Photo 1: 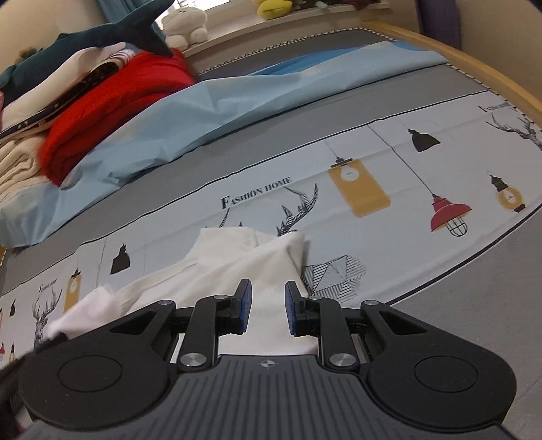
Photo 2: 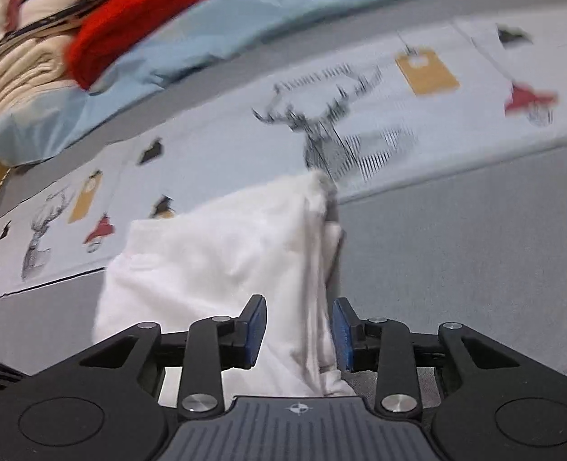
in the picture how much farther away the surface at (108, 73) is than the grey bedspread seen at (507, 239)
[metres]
0.541 m.
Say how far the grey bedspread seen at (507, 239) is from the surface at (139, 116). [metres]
Looks like 0.725 m.
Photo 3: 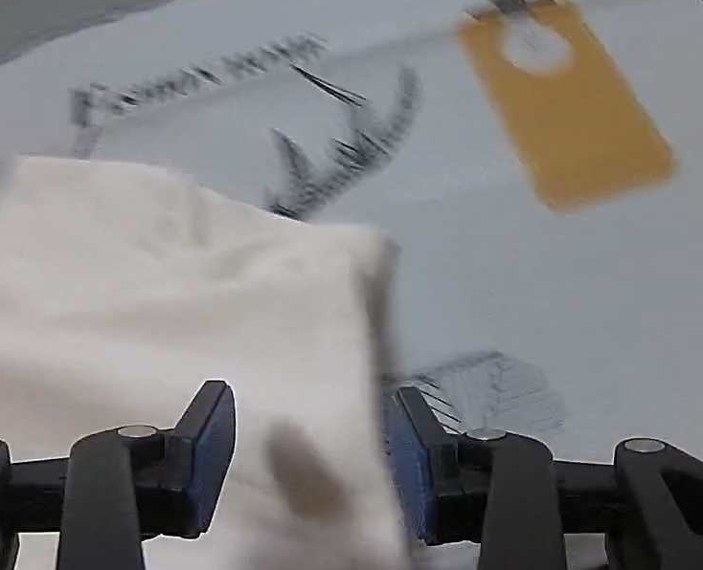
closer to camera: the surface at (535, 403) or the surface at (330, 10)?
The surface at (535, 403), it seems.
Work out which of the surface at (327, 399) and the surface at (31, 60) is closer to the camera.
That would be the surface at (327, 399).
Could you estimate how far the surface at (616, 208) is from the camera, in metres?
Approximately 0.255 m.
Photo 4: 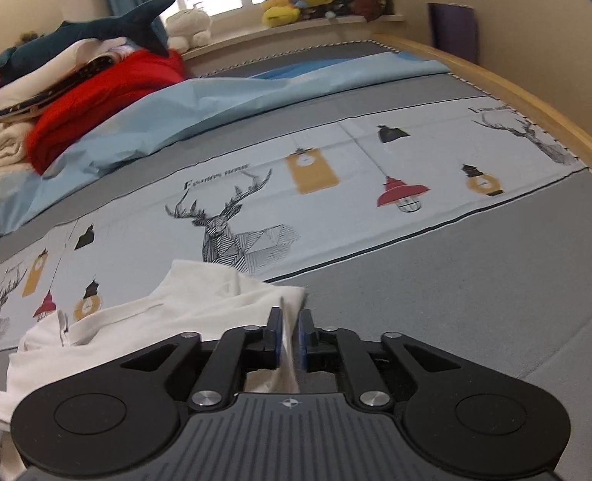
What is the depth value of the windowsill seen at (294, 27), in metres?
I'd estimate 0.982 m.
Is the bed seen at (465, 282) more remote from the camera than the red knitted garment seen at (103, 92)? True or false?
False.
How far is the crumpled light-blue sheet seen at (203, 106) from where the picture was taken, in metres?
Approximately 0.604 m.
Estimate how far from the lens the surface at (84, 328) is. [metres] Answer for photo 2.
Roughly 0.371 m from the viewpoint.
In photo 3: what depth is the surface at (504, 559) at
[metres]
0.069 m, roughly.
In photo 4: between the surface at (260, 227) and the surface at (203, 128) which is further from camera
The surface at (203, 128) is further away.
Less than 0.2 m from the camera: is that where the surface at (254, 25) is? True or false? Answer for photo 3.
False.
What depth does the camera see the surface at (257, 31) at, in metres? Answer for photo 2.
Roughly 0.615 m.
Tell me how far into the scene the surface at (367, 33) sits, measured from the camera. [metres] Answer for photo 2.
Maybe 0.498 m.
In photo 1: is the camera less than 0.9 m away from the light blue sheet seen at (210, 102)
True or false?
True.
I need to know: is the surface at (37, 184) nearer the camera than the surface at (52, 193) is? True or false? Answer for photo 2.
False.
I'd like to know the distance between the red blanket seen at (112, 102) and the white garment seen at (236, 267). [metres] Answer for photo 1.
It comes to 0.565 m.
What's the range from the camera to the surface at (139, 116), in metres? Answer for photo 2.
It's roughly 0.681 m from the lens.
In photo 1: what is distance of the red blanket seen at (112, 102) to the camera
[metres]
Estimated at 0.516 m.
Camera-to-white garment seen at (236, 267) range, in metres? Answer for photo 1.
Close to 0.327 m.
